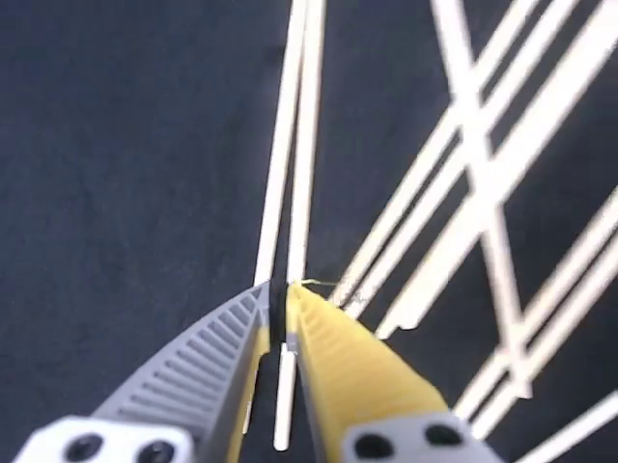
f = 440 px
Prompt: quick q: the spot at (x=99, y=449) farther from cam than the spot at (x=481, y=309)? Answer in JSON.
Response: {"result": false}

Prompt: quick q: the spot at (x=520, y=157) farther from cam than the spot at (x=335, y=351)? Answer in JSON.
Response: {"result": true}

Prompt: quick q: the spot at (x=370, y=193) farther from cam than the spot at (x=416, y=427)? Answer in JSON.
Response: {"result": true}

